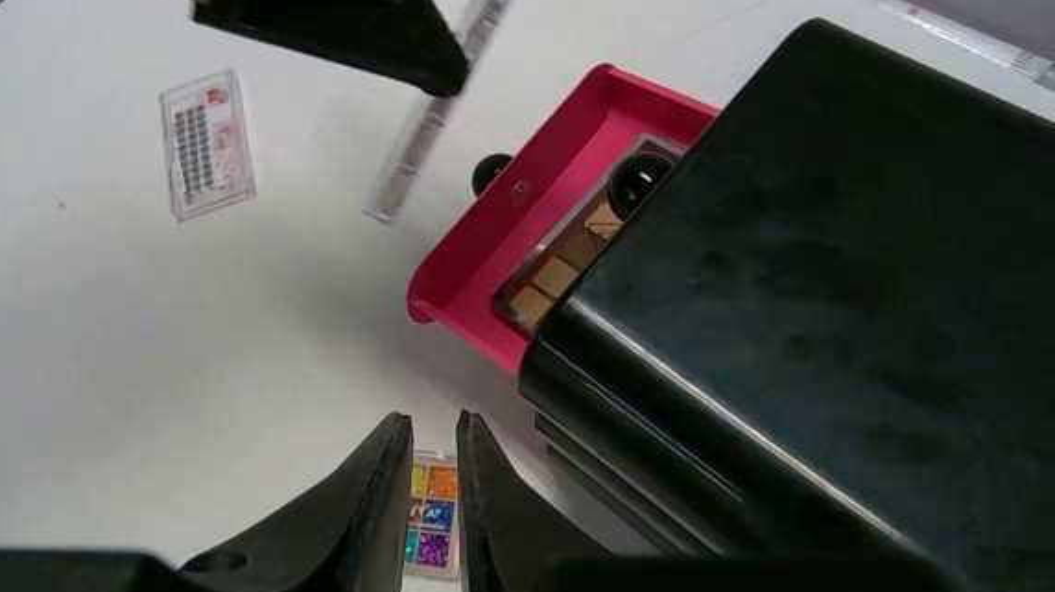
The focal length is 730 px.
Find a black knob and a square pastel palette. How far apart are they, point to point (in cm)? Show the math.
Black knob: at (639, 174), depth ≈ 28.9 cm
Square pastel palette: at (434, 528), depth ≈ 41.2 cm
Gap across the image ≈ 19.3 cm
Depth gap = 41.2 - 28.9 = 12.3 cm
Distance = sqrt(gap across the image^2 + depth gap^2) = sqrt(19.3^2 + 12.3^2) = 22.9 cm
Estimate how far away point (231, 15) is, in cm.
22.3
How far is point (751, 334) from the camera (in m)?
0.234
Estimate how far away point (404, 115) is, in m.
0.525
